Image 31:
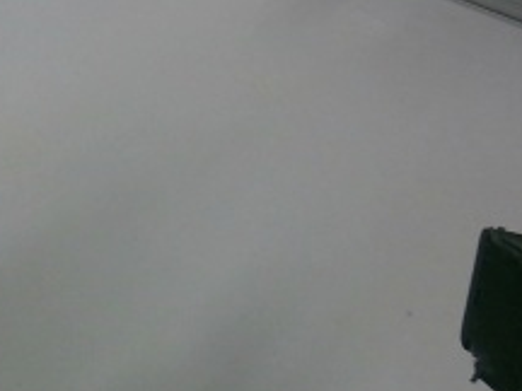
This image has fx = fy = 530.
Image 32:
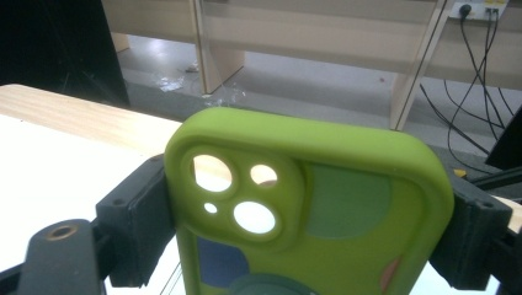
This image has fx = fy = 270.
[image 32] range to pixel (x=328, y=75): 207.6 cm
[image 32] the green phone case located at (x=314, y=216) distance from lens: 7.5 cm
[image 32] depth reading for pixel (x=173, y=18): 156.4 cm
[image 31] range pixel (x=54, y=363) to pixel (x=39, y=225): 5.9 cm
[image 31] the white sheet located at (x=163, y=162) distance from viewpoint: 23.2 cm
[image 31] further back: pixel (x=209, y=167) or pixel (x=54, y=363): pixel (x=209, y=167)
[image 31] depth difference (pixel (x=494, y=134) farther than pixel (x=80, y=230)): 7.2 cm
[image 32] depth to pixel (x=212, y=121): 7.4 cm
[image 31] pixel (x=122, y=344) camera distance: 17.6 cm
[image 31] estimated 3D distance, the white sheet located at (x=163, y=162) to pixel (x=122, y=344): 8.7 cm
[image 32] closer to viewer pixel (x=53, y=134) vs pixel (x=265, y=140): pixel (x=265, y=140)
